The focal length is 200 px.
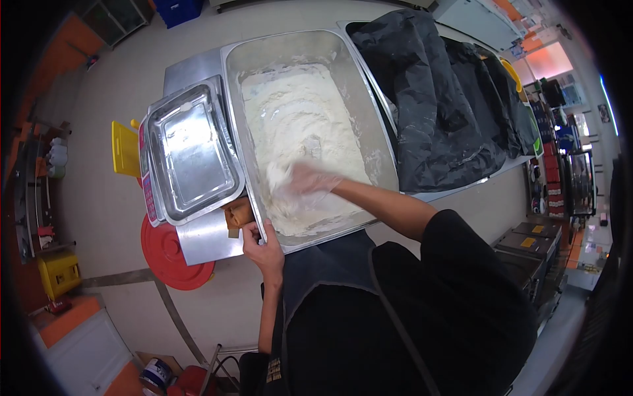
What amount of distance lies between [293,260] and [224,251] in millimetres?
248

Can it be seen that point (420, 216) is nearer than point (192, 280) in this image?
Yes

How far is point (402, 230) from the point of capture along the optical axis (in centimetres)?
34.3

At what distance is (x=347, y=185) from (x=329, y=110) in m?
0.293

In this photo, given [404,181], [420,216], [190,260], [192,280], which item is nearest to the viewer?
[420,216]

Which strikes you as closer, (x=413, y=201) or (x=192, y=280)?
(x=413, y=201)

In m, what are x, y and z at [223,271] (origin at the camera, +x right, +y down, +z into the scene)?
(-0.652, 0.466, 1.270)

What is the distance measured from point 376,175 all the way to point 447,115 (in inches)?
12.07

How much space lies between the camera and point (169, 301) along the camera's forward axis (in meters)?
1.222

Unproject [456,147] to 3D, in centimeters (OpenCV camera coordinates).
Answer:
(42.0, -17.4, 48.8)

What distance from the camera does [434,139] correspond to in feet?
1.621

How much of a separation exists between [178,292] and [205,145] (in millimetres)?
1430

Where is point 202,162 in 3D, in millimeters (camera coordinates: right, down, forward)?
(-252, -95, 392)

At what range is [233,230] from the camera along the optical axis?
1.671 ft

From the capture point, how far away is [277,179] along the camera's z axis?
1.380 ft

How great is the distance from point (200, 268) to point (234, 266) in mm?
396

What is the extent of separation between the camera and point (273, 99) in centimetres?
51.7

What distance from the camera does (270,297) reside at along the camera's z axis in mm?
373

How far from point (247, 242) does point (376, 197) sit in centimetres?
25.0

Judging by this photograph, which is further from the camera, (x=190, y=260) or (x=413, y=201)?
(x=190, y=260)

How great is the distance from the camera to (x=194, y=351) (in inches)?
49.47

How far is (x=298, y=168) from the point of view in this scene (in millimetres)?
405

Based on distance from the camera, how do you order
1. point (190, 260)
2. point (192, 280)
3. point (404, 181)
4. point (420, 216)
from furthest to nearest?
point (192, 280) → point (190, 260) → point (404, 181) → point (420, 216)
